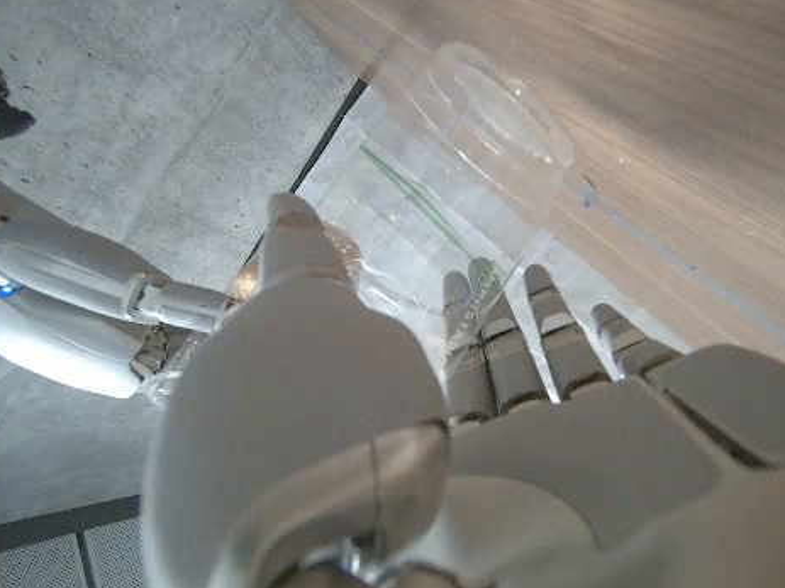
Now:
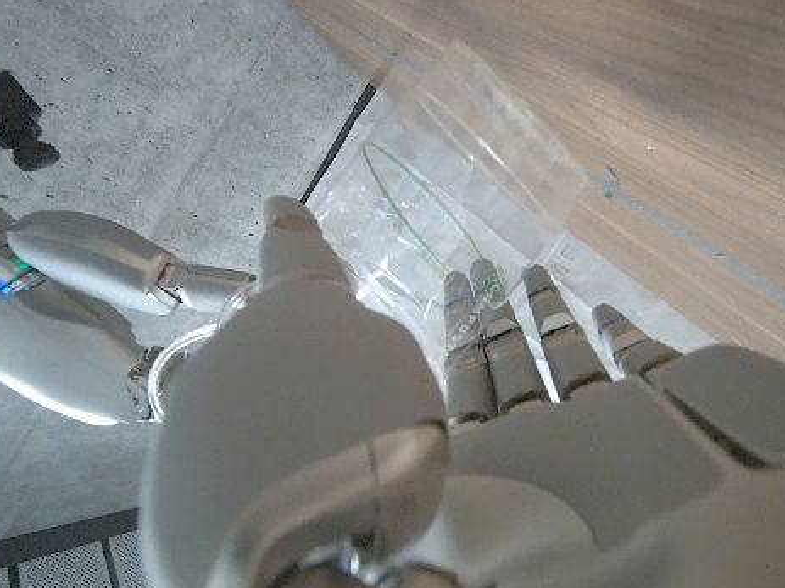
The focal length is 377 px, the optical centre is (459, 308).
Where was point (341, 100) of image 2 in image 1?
[332, 94]
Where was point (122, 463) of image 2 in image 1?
[100, 455]
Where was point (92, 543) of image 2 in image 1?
[67, 534]
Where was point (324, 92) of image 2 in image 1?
[314, 85]
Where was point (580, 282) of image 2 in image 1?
[565, 286]
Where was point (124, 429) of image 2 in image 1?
[102, 419]
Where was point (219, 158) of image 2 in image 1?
[204, 148]
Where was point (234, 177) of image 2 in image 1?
[220, 167]
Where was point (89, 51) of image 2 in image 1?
[67, 34]
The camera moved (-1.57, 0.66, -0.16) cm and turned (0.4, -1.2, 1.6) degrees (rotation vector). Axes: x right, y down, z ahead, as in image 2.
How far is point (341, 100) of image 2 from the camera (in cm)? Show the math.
Same point in image 1: (332, 94)
Lens distortion: small, but non-square pixels can throw off triangulation
Depth ≈ 98.4 cm
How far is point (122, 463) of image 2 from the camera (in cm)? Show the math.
Same point in image 1: (100, 455)
Lens distortion: small, but non-square pixels can throw off triangulation
Depth ≈ 119.1 cm
